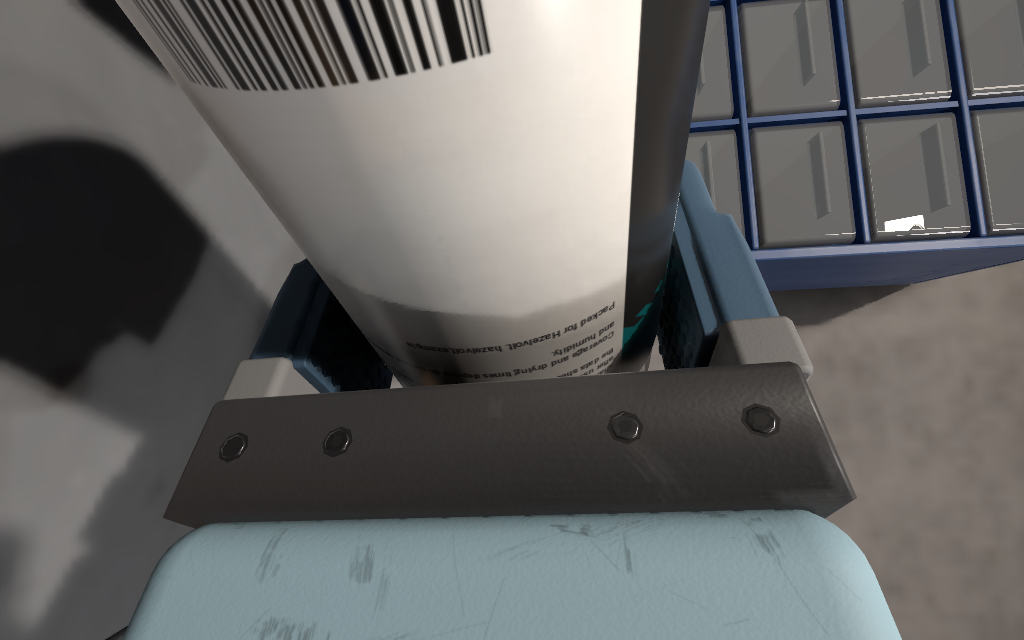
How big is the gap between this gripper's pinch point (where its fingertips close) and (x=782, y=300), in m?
0.43

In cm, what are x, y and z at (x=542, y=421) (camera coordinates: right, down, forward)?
(0.4, 1.5, 6.5)

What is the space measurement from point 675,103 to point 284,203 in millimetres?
53

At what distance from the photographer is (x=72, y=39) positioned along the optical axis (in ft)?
0.48

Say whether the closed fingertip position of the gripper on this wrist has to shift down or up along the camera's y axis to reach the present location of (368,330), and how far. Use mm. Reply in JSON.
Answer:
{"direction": "down", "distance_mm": 26}

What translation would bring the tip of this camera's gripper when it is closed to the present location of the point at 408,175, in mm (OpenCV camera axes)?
(-11, 9, -81)

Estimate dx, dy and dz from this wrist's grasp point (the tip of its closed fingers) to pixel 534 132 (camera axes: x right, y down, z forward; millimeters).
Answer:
(2, 5, -83)

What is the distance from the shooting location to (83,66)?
0.487ft

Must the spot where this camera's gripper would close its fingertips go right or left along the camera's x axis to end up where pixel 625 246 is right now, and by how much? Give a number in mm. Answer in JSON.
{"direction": "right", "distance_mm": 17}

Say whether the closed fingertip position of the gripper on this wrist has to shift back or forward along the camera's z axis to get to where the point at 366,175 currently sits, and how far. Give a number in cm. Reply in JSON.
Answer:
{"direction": "back", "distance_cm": 8.1}

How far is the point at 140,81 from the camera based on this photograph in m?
0.17

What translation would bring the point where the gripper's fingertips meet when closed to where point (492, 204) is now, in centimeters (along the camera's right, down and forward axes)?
(-0.2, 1.1, -7.7)

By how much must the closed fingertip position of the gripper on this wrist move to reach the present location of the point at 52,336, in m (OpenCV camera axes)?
(-0.140, 0.029, 0.006)

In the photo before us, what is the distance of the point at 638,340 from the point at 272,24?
8.0cm

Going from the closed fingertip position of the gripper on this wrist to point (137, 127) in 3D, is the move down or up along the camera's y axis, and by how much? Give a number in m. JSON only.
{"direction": "up", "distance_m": 0.048}

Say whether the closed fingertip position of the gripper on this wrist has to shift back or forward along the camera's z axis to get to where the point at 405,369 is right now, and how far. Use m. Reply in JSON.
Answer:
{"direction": "back", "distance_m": 0.038}

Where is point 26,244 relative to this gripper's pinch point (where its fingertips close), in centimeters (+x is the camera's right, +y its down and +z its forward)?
(-14.2, 0.2, 0.1)

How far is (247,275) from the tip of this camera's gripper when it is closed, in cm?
16.4

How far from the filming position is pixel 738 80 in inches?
12.66

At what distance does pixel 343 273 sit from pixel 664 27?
0.05 m
